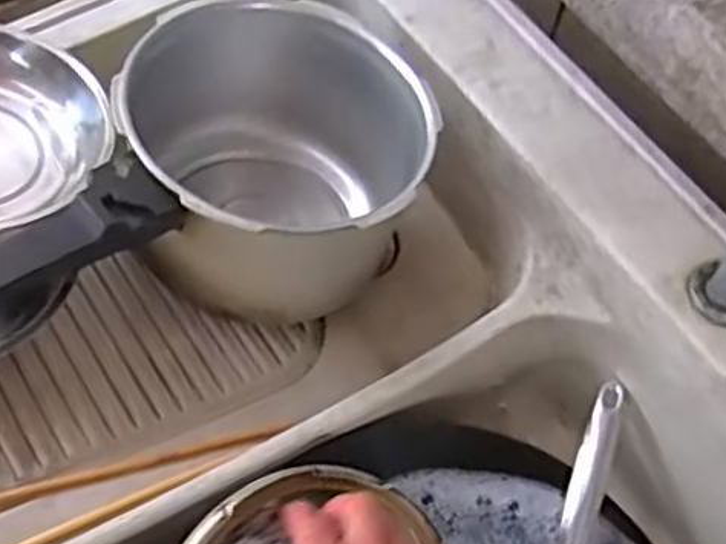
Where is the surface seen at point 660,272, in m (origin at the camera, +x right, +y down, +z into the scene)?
(0.188, 0.000, 0.597)

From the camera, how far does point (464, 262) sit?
0.749 metres

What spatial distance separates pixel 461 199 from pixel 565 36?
16.3 centimetres

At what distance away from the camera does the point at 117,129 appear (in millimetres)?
578

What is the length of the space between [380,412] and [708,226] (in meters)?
0.245

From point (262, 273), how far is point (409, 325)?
0.145m

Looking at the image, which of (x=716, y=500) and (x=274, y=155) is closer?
(x=716, y=500)

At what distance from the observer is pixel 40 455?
56.8 centimetres

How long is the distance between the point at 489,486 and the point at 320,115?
1.023ft

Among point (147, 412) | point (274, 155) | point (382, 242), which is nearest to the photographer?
point (147, 412)

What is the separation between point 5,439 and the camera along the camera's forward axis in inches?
22.30

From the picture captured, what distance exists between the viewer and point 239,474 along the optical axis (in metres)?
0.564

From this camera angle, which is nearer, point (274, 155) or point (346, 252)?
point (346, 252)

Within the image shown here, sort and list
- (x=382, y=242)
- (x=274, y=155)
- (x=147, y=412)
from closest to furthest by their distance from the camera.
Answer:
1. (x=147, y=412)
2. (x=382, y=242)
3. (x=274, y=155)

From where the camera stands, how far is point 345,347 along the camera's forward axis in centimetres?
69.4

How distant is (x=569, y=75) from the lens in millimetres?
687

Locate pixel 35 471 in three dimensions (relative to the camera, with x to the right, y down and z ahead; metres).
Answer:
(-0.204, 0.124, 0.562)

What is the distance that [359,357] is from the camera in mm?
688

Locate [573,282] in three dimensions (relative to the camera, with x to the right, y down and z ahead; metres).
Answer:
(0.146, 0.008, 0.650)

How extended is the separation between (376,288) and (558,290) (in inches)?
5.68

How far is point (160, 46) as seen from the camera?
0.646 metres

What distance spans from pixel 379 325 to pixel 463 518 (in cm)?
15.8

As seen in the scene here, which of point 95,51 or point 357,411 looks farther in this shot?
point 95,51
